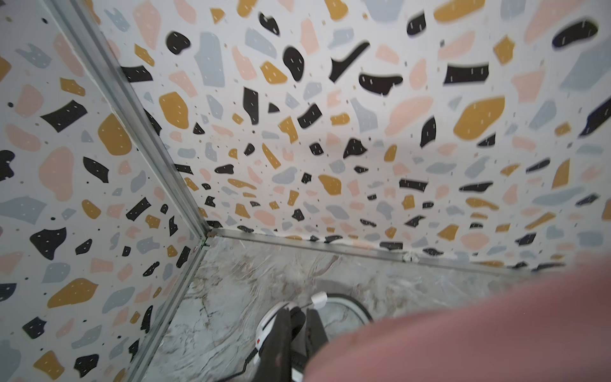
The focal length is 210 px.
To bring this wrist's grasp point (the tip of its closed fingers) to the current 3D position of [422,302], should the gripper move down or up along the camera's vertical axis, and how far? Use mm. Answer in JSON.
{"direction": "down", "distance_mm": 154}

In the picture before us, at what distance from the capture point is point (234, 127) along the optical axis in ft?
1.306

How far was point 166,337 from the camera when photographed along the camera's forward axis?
44.2cm

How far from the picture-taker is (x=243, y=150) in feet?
1.403

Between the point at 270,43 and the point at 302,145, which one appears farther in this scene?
the point at 302,145

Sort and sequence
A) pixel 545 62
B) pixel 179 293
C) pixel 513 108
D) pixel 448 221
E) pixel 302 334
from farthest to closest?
pixel 179 293 > pixel 448 221 > pixel 513 108 > pixel 545 62 > pixel 302 334

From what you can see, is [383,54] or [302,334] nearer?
[302,334]

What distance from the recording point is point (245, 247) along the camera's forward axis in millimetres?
576

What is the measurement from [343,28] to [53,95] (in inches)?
16.08

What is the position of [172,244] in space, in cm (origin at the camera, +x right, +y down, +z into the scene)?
(-32.8, 10.2, 54.5)

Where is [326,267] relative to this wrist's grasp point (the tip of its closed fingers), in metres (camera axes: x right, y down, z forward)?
(0.063, 0.102, 0.433)

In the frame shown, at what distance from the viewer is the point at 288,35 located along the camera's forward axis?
28.7 centimetres

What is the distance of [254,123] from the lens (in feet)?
1.261

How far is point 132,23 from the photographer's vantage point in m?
0.306

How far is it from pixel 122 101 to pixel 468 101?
547 millimetres

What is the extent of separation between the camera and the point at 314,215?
52.8cm

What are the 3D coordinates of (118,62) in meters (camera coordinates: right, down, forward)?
(-0.296, -0.210, 0.347)

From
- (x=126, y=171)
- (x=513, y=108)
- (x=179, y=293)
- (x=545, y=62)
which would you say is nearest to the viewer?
(x=545, y=62)

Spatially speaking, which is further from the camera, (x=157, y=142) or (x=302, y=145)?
(x=157, y=142)

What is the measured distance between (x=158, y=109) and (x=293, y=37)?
278 mm

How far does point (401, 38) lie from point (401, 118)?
0.333 feet

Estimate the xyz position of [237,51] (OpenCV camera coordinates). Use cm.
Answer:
(-9.3, -20.3, 31.0)

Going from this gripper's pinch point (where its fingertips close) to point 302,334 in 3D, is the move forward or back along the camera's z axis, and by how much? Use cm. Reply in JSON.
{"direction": "back", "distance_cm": 1.7}

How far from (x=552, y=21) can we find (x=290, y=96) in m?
0.316

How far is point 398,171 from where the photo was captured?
40.4cm

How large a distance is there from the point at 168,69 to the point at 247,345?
485 mm

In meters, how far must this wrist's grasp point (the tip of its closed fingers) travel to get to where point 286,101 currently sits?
0.325
